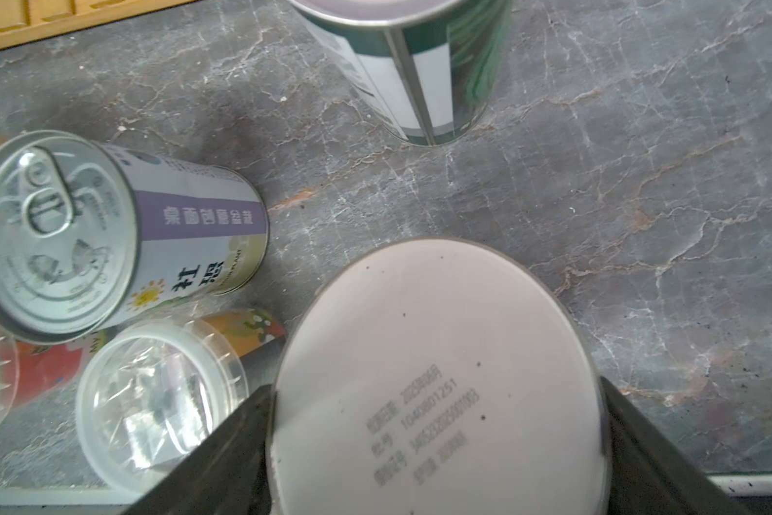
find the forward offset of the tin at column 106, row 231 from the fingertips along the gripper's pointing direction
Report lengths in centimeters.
Roughly 4.6 cm
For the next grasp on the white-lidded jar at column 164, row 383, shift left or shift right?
Left
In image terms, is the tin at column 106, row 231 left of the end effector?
Yep
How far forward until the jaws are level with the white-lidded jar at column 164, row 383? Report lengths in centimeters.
Roughly 3.3 cm
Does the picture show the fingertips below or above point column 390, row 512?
Above
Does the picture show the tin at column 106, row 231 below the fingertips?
Nope
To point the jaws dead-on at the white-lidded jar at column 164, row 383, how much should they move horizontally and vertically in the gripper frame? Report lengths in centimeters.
Left by 11.4 cm / down by 3.2 cm
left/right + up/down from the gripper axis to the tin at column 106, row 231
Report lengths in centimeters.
Left by 12.4 cm / up by 3.0 cm
